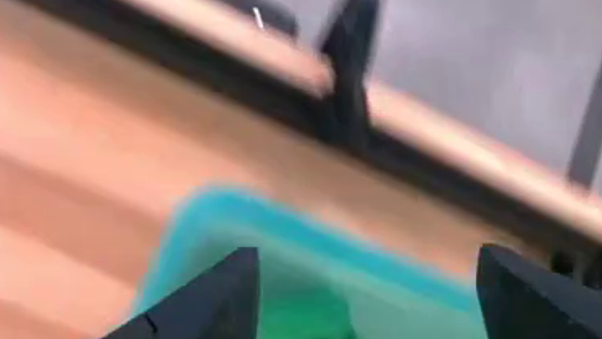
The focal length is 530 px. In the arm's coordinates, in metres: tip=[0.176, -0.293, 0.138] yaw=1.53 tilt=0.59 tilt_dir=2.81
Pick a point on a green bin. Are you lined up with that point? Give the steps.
Green bin: pixel (331, 322)
Where the gripper would land: (289, 276)
Offset right in the picture ≈ 0.013 m
Offset up in the picture ≈ -0.018 m
Picture right, in the arm's axes = (cos(yaw), sin(yaw)) = (cos(1.53), sin(1.53)) = (0.041, 0.999)
Picture up, in the arm's axes = (-sin(yaw), cos(yaw)) = (-0.999, 0.041)
Move = offset right · picture right + offset up · picture up = 0.013 · (0.041, 0.999) + (-0.018) · (-0.999, 0.041) = (0.019, 0.012) m
Target = tip + move = (0.176, -0.293) + (0.019, 0.012) = (0.195, -0.281) m
Distance to move = √(0.019² + 0.012²) = 0.022 m
Lined up (within 0.02 m)? 0.022 ≥ 0.02, so no
